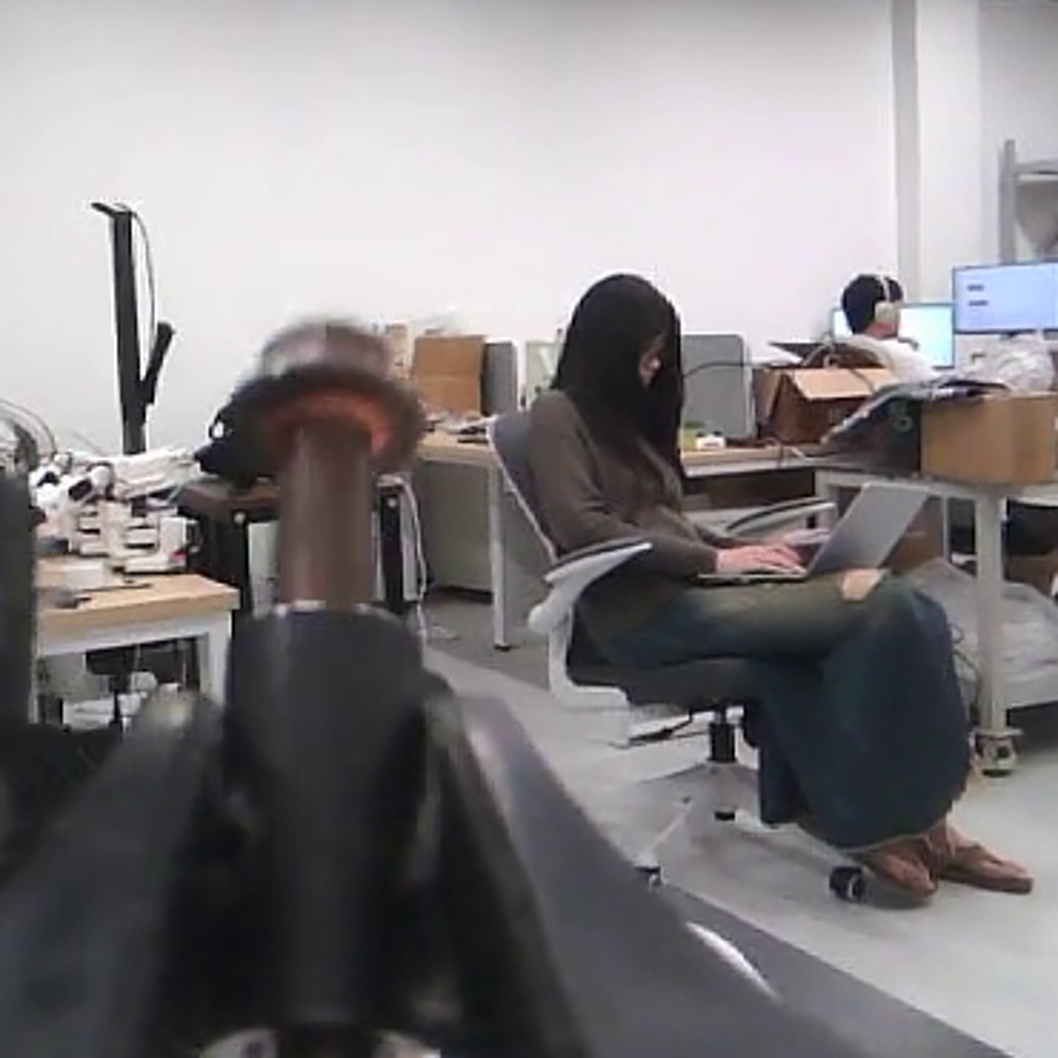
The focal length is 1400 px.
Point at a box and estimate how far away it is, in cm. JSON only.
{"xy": [996, 441], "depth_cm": 335.3}
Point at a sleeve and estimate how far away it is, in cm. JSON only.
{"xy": [576, 513], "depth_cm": 299.5}
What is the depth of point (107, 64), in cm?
472.0
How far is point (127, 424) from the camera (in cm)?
224.1
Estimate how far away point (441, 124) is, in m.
5.25
